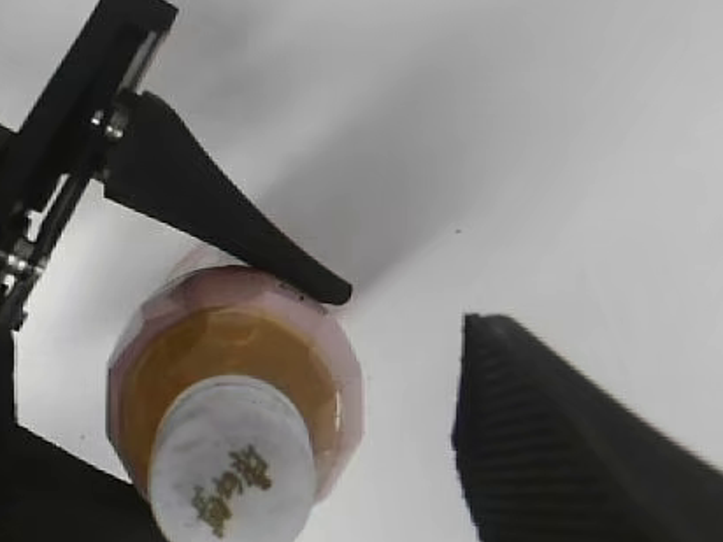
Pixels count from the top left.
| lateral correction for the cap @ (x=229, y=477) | 0.2 centimetres to the left |
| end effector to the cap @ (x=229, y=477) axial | 1.6 centimetres |
